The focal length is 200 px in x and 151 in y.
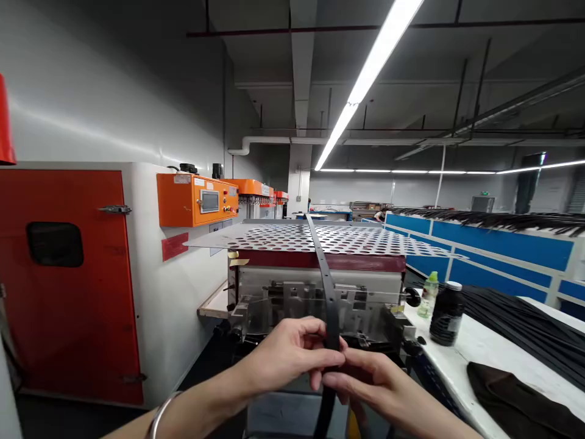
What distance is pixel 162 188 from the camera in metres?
0.839

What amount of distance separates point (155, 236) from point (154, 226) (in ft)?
0.216

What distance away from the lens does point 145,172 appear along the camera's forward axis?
0.794m

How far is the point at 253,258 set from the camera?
400 mm

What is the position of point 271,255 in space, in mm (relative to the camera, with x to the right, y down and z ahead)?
(-43, 99, 400)

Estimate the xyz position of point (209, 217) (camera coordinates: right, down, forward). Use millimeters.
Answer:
(-441, -17, 1017)

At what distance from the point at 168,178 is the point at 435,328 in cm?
117.2

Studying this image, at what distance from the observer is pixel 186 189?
827 millimetres

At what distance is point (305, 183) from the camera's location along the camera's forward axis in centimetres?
748.4

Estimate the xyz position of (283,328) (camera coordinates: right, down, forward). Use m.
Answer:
(-0.011, 0.173, 0.235)

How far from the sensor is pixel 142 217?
2.694 ft

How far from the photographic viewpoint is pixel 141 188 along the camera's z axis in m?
0.801

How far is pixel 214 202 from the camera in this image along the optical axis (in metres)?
1.054

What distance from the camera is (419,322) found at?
2.208 ft
